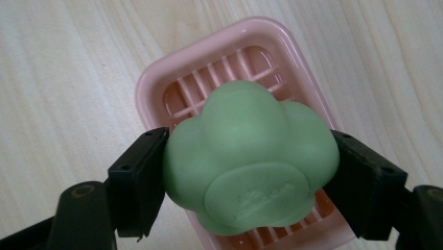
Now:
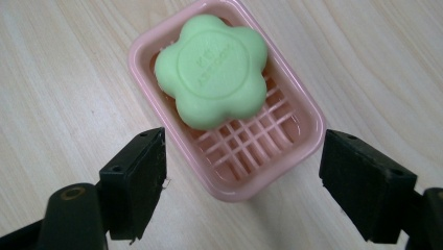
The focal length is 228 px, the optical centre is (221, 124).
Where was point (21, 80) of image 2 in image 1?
[12, 86]
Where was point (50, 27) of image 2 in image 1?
[50, 23]
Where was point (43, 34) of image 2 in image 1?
[41, 31]
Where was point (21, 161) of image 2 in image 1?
[9, 184]
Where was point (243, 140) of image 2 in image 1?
hidden
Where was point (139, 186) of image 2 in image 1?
on the gripper
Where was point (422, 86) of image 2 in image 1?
out of view
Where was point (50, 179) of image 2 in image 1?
[42, 208]
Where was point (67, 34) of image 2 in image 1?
[71, 36]
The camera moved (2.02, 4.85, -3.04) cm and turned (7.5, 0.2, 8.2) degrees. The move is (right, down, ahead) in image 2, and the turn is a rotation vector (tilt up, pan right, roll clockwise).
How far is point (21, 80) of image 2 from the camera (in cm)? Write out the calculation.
In image 1: (12, 86)
Lens distortion: small
With the camera's turn undone = (12, 86) rotated by (-7.5, -0.2, -8.2) degrees = (10, 146)
Parallax in y = 146 - 80 = 66 px
Pixels from centre = 146 - 124 = 22 px
Depth = (focal length * move down - pixels from centre * move ahead) / parallax = (228 * 4.85 - 22 * (-3.04)) / 66 = (1105.8 - (-66.88)) / 66 = 1172.68 / 66 = 17.8 cm
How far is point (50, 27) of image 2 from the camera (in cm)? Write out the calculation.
In image 1: (50, 23)
Lens distortion: small
With the camera's turn undone = (50, 23) rotated by (-7.5, -0.2, -8.2) degrees = (46, 81)
Parallax in y = 81 - 27 = 54 px
Pixels from centre = 81 - 124 = -43 px
Depth = (focal length * move down - pixels from centre * move ahead) / parallax = (228 * 4.85 - (-43) * (-3.04)) / 54 = (1105.8 - 130.72) / 54 = 975.08 / 54 = 18.1 cm
